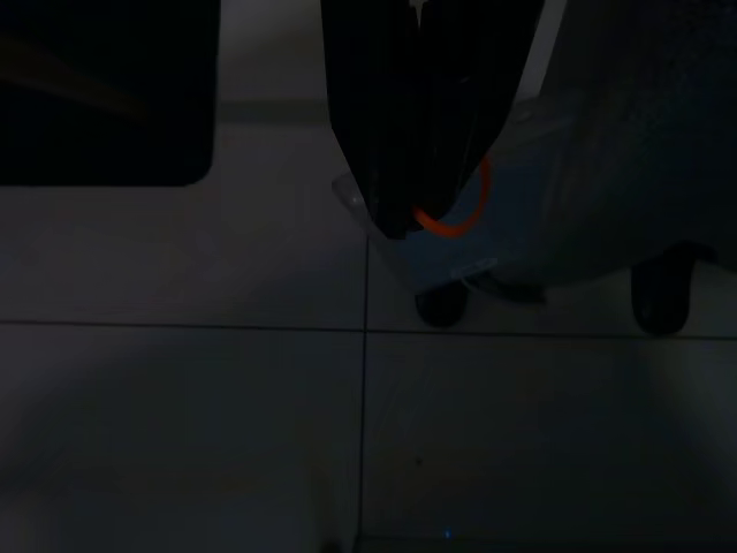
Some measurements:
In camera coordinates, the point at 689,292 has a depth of twenty-three inches.
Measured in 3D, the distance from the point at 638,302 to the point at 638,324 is one inch.
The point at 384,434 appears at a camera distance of twenty-three inches.
